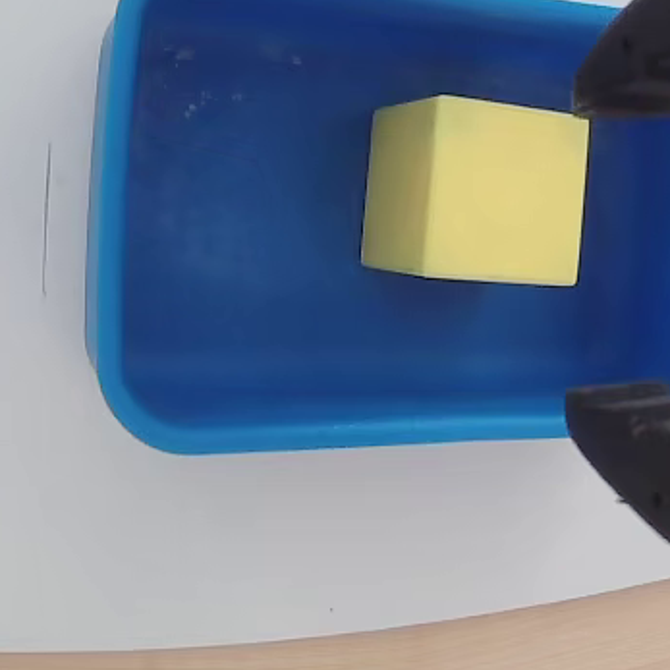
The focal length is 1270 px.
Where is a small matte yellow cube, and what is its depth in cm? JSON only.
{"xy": [472, 192], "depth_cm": 23.2}
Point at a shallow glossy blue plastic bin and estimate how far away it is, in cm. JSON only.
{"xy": [161, 251], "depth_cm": 24.4}
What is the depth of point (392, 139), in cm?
24.8
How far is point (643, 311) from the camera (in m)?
0.29
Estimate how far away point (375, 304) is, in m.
0.27
